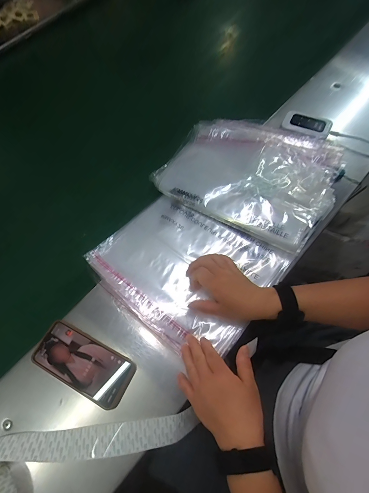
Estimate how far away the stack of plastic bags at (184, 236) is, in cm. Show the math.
Opposite edges: (106, 238), (241, 334)
Physical span parallel to the image plane ≈ 29.6 cm
Apparent span = sqrt((241 - 106)^2 + (334 - 238)^2) = 166 px
Focal length ≈ 260 px
Distance from the camera = focal length * physical span / apparent span = 260 * 29.6 / 166 = 46.4 cm
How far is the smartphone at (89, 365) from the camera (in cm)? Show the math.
Opposite edges: (43, 336), (125, 390)
Physical span parallel to the image plane ≈ 15.5 cm
Apparent span = sqrt((125 - 43)^2 + (390 - 336)^2) = 98 px
Distance from the camera = focal length * physical span / apparent span = 260 * 15.5 / 98 = 41.1 cm
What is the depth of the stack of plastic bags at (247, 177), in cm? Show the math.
Opposite edges: (185, 140), (333, 207)
Physical span parallel to the image plane ≈ 32.2 cm
Apparent span = sqrt((333 - 185)^2 + (207 - 140)^2) = 162 px
Distance from the camera = focal length * physical span / apparent span = 260 * 32.2 / 162 = 51.7 cm
